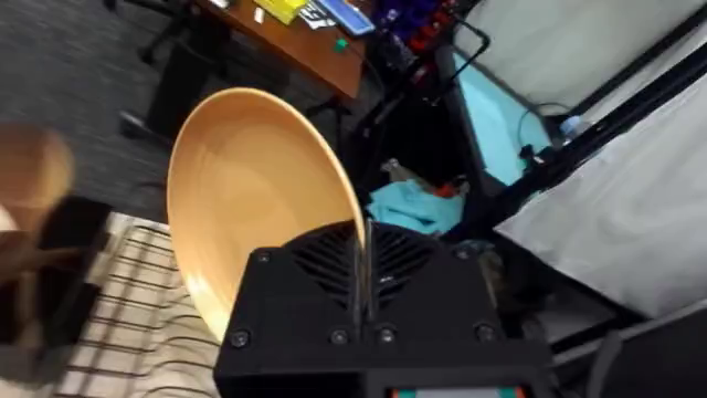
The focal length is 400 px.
Q1. The spot at column 566, row 53 vs the spot at column 3, row 140: is the first one farther from the camera? Write 1 for yes and 0 for no.
A1. 1

Q2. Which is the more distant of the spot at column 139, row 187 and the spot at column 555, row 43? Tell me briefly.
A2. The spot at column 555, row 43 is deeper.

Q3. Which is at less depth: the spot at column 562, row 115 or the spot at column 620, row 217? Tell me briefly.
A3. Should be the spot at column 620, row 217.

Q4. depth from camera for the spot at column 512, row 117
(Unit: meters) Tell me briefly.
A4. Somewhere near 2.31 meters.

Q5. Measure the spot at column 139, row 187 to the spot at column 562, row 115, straight line. (Unit: meters) Tell me briefly.
A5. Estimated: 2.47 meters.

